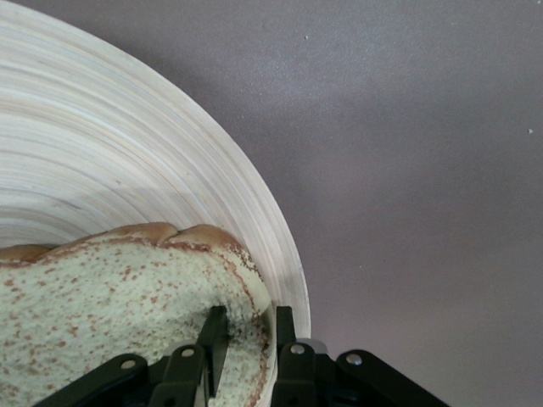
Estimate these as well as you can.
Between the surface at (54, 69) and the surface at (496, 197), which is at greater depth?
The surface at (496, 197)

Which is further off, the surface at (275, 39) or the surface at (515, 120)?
The surface at (515, 120)

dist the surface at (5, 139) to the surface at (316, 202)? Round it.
6 inches

